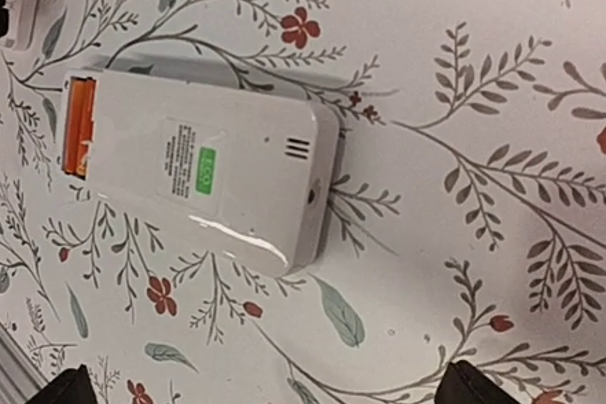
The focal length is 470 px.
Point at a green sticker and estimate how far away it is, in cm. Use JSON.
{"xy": [206, 153], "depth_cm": 15.1}
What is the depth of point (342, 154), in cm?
14.3
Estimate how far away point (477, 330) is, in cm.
11.9
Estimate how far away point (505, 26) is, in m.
0.113
